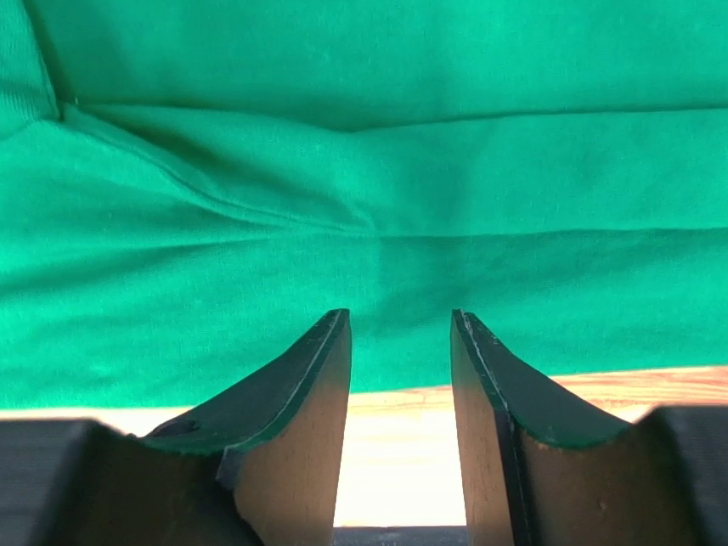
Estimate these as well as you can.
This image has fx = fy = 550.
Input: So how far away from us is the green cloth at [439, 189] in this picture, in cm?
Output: 17.3 centimeters.
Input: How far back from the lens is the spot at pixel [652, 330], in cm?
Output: 18.5 centimeters.
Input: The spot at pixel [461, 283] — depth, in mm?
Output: 183 millimeters.
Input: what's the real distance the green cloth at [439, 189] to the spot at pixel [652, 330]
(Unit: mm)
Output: 91 millimeters.
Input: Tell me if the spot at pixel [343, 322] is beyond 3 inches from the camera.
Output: Yes.
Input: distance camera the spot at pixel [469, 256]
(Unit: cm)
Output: 17.9 centimeters.
